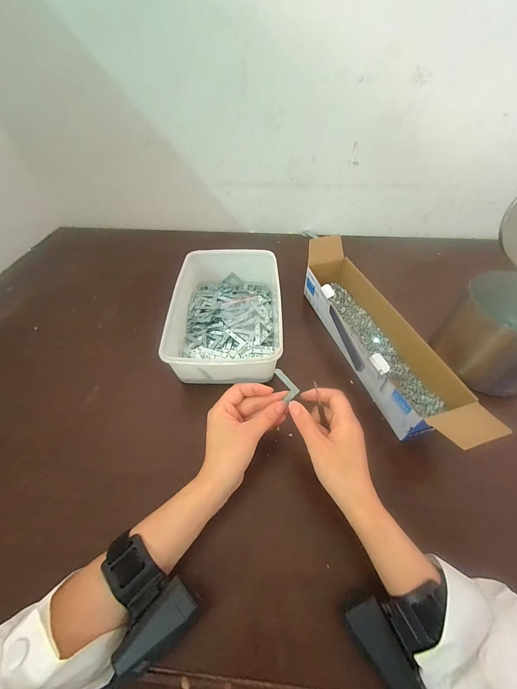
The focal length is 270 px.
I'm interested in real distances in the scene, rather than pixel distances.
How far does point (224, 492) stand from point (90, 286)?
0.531 metres

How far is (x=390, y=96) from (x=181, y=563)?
0.816m

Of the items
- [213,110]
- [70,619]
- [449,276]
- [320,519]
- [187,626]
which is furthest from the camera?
[449,276]

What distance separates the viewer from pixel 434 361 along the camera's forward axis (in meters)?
0.396

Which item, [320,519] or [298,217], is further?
[298,217]

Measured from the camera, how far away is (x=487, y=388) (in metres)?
0.435

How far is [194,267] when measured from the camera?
0.549 m

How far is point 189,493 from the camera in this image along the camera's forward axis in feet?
0.920

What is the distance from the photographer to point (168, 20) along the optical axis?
0.482 m

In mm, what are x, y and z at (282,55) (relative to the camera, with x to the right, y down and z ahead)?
(44, -526, 498)

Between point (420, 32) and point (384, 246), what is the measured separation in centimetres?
37.5

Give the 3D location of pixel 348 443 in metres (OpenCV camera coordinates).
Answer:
(0.094, 0.103, 0.285)

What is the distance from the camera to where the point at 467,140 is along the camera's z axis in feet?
1.858

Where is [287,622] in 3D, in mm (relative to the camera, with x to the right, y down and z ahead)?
(28, 269, 265)

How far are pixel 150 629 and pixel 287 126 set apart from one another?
0.794m

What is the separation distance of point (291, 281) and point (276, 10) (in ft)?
1.567

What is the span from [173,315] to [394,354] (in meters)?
0.370

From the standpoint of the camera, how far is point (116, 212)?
2.818 ft

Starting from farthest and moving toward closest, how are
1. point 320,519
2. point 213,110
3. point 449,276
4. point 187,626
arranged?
point 449,276, point 213,110, point 320,519, point 187,626

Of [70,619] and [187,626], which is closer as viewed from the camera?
[70,619]

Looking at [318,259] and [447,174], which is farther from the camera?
[447,174]

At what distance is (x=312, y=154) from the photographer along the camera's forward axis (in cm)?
61.4

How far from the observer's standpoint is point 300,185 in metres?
0.666
